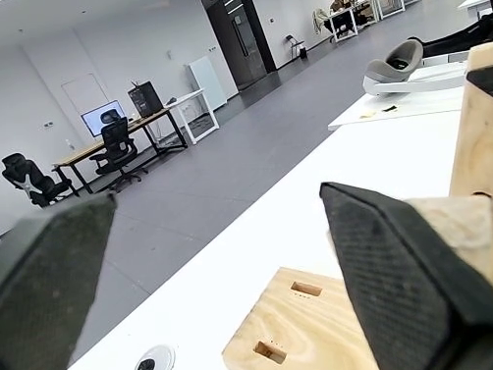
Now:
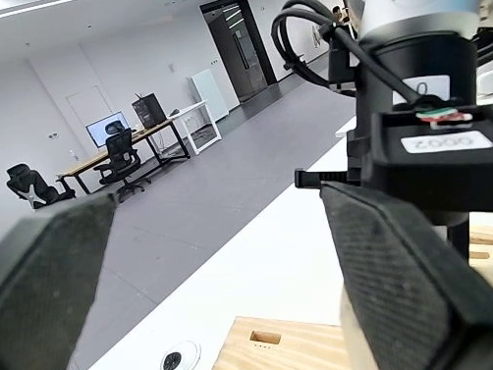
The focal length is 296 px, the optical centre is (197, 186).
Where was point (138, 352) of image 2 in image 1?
[114, 357]
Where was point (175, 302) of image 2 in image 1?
[154, 303]
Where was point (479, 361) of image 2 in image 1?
on the gripper
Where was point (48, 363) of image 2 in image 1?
on the gripper
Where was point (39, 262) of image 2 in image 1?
on the gripper
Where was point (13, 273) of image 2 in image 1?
on the gripper
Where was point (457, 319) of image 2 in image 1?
on the gripper
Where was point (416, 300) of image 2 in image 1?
on the gripper
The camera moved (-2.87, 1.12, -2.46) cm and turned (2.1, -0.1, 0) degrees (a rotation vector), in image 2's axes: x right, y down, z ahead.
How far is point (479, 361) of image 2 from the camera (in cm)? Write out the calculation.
In image 1: it moves with the camera, so can't triangulate
Depth ≈ 4.5 cm
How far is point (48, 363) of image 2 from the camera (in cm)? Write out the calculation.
In image 1: it moves with the camera, so can't triangulate
Depth ≈ 6.5 cm
